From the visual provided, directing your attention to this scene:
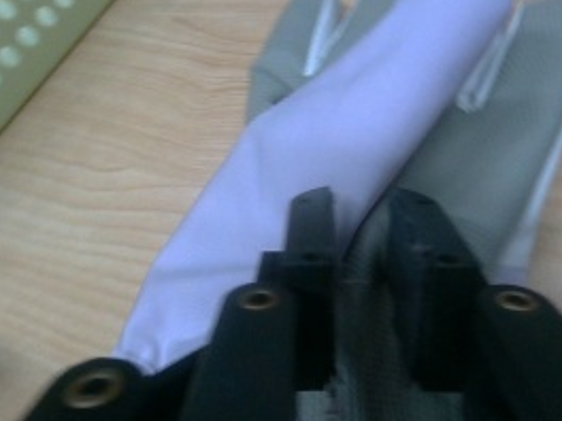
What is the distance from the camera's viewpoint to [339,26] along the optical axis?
17.8cm

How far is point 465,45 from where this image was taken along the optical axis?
98 millimetres

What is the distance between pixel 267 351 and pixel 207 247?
54mm

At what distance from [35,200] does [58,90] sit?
0.071 metres

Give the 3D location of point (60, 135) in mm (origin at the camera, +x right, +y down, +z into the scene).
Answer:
(-103, -35, 224)

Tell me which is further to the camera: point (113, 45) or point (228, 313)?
point (113, 45)

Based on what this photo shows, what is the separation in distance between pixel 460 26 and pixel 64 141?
7.29 inches

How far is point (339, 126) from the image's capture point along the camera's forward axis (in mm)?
98

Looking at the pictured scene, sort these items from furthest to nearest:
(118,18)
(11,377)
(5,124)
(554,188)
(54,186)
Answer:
(118,18), (5,124), (54,186), (11,377), (554,188)

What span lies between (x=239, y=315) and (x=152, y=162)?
142 millimetres

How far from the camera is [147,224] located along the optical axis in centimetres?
17.9

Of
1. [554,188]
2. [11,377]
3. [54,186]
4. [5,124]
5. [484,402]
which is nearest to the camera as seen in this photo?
[484,402]

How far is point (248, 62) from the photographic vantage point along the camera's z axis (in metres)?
0.213

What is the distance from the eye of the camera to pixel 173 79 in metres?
0.223

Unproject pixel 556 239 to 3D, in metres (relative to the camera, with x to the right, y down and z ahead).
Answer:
(0.081, 0.008, 0.130)

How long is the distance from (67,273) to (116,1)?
7.04 inches

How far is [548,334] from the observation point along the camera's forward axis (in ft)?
0.195

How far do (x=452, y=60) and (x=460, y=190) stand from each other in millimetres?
29

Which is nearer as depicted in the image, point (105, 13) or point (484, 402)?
point (484, 402)

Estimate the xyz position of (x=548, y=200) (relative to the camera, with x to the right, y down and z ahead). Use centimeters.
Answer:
(8.3, -0.3, 13.7)

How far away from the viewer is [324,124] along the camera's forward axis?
10.1 cm

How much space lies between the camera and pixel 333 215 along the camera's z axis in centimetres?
8.9

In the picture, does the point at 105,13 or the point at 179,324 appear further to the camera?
the point at 105,13
